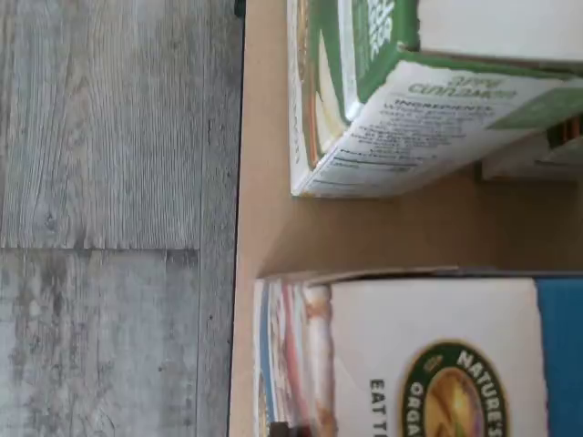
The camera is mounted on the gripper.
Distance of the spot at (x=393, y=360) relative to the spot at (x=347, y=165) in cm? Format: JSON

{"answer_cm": 12}

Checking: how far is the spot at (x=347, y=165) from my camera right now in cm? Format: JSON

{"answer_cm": 22}

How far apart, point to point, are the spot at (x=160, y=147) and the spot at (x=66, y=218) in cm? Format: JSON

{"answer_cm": 8}

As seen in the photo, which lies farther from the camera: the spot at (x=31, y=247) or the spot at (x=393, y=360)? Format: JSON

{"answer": "spot at (x=31, y=247)"}

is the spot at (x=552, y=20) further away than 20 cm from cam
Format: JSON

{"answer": false}

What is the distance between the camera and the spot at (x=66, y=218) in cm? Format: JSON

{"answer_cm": 38}

